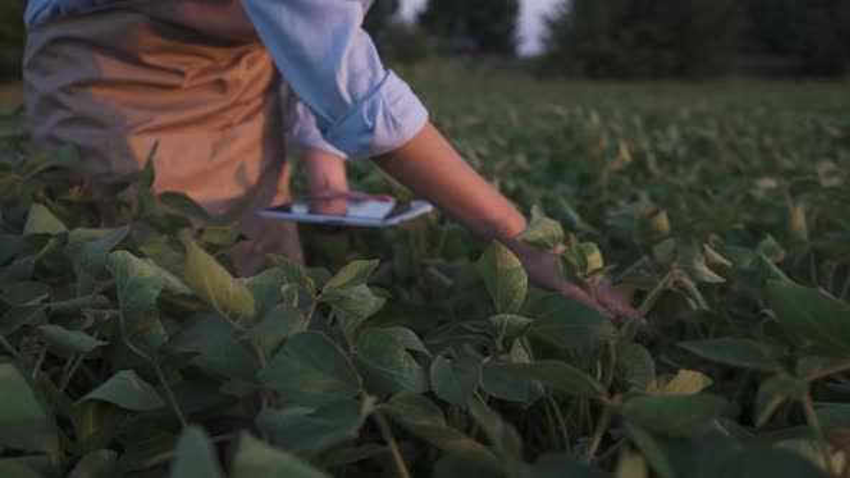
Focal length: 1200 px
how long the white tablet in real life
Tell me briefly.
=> End to end, the white tablet spans about 0.26m.
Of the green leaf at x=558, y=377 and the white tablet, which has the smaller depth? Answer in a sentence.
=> In the depth comparison of the green leaf at x=558, y=377 and the white tablet, the closer one is the green leaf.
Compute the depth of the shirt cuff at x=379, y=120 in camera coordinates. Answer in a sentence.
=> The picture puts the shirt cuff at x=379, y=120 at a depth of 1.38m.
